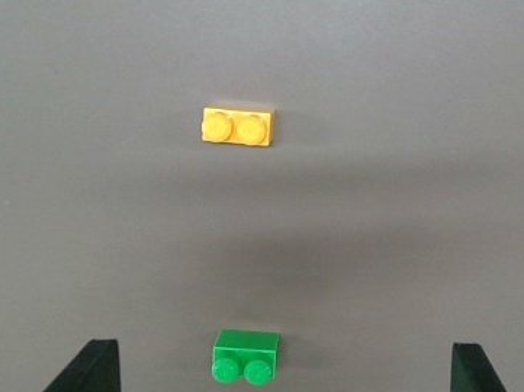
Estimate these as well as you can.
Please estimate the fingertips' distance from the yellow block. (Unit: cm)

37.0

